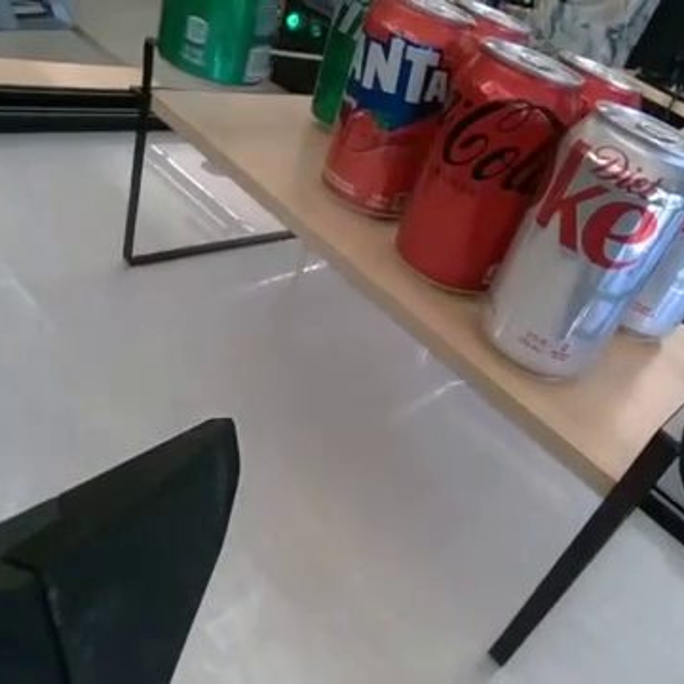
Tracing a straight line with your finger from the red soda can at pixel (396,95) toward the green can at pixel (213,40), do you move right or left?
=> left
If you removed whichever of the red soda can at pixel (396,95) or the green can at pixel (213,40) is further right in the image, which would remain?
=> the green can
